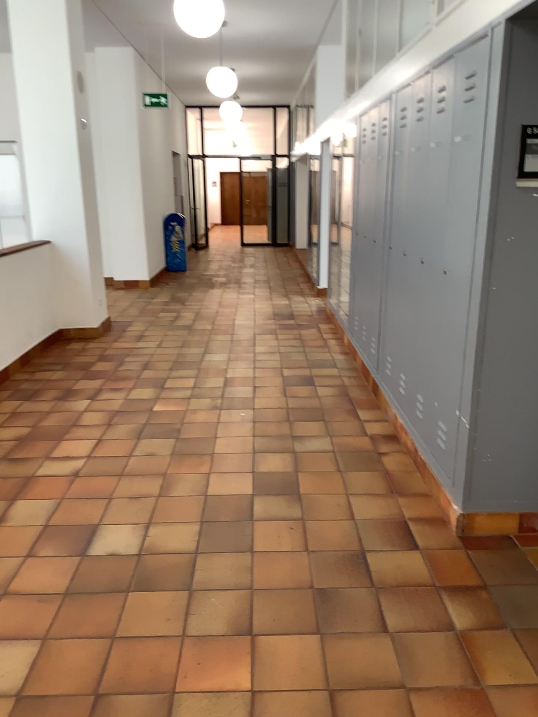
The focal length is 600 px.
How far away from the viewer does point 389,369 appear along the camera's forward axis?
413 centimetres

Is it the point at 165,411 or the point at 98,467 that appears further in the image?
the point at 165,411

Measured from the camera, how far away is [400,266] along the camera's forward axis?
3.78 m

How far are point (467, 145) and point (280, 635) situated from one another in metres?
2.13

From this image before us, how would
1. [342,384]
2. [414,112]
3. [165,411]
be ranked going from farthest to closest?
[342,384]
[165,411]
[414,112]

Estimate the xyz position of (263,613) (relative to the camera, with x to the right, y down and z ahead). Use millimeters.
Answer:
(-17, 997, 2262)

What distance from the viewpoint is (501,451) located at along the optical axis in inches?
106

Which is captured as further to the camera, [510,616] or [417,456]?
[417,456]

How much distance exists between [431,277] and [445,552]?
1.37 meters

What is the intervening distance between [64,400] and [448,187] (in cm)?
313

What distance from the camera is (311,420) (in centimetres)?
412

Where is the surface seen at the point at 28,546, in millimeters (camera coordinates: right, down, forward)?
(-1079, 881, 2684)

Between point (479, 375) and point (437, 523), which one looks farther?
point (437, 523)

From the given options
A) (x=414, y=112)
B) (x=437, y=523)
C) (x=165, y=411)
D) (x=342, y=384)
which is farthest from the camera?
(x=342, y=384)

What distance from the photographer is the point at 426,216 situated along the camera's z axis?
3209 millimetres

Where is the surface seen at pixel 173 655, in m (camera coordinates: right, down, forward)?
(-0.33, 1.06, 2.06)

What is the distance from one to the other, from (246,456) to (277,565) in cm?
108

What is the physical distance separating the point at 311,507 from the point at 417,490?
61cm

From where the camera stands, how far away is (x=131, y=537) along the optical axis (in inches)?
108

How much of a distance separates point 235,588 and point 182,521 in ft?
1.88

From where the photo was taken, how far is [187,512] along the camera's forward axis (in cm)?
296

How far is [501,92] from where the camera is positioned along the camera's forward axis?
2275 millimetres

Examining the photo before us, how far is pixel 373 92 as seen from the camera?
15.0ft
